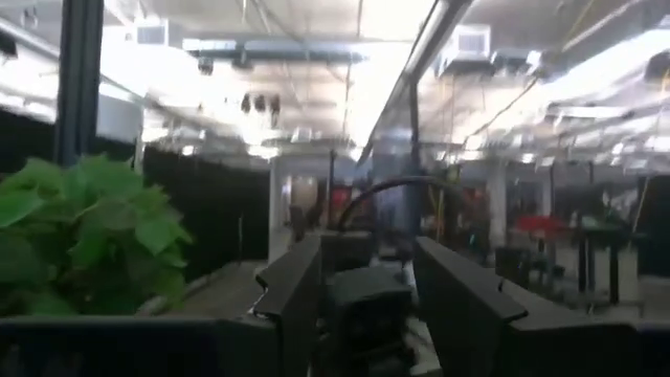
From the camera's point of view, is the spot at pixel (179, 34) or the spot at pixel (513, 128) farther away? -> the spot at pixel (513, 128)
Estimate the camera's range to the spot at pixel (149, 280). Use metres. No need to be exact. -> about 0.3 m
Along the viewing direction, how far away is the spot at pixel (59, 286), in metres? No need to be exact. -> about 0.2 m
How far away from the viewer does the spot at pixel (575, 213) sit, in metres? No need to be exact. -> about 4.0 m
